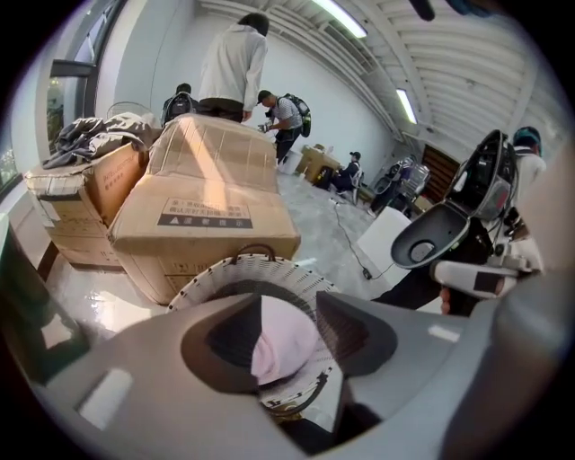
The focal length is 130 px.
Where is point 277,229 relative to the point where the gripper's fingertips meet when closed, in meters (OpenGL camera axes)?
(-0.052, 0.051, -0.310)

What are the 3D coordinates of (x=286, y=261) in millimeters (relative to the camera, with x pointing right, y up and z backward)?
(-15, -97, -387)

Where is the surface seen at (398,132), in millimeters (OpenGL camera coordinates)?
(3415, 3075, -3080)

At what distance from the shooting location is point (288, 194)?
5.979 ft

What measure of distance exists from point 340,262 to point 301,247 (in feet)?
1.372

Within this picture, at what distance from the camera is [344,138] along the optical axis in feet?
10.042

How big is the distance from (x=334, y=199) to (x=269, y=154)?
2.229 metres

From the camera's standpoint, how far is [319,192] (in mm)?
2480

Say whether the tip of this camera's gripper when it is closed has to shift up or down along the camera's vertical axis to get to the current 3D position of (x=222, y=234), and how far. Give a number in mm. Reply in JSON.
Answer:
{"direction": "up", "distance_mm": 38}

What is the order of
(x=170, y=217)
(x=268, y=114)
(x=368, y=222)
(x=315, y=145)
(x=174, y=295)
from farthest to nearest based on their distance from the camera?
(x=315, y=145) → (x=368, y=222) → (x=268, y=114) → (x=174, y=295) → (x=170, y=217)

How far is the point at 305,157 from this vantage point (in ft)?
8.889

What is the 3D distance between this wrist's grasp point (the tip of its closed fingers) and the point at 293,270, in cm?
29.2

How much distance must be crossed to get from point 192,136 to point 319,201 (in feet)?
6.238

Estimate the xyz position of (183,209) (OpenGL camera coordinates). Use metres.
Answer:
(-0.295, 0.052, -0.312)

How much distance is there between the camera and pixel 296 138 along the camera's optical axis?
1.923 metres

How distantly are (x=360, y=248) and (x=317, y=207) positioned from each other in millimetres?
819

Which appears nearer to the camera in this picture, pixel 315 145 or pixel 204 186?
pixel 204 186

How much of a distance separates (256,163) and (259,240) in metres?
0.407

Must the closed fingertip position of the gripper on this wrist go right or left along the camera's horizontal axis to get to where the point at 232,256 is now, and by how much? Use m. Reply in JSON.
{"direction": "left", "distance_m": 0.170}

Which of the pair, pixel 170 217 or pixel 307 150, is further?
pixel 307 150

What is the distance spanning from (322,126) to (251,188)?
10.344 ft

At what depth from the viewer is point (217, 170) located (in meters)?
0.491

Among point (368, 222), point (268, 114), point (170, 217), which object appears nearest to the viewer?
point (170, 217)

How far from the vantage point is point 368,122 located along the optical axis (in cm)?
292.2

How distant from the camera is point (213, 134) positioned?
1.545ft

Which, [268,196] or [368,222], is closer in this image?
[268,196]

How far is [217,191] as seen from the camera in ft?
1.431
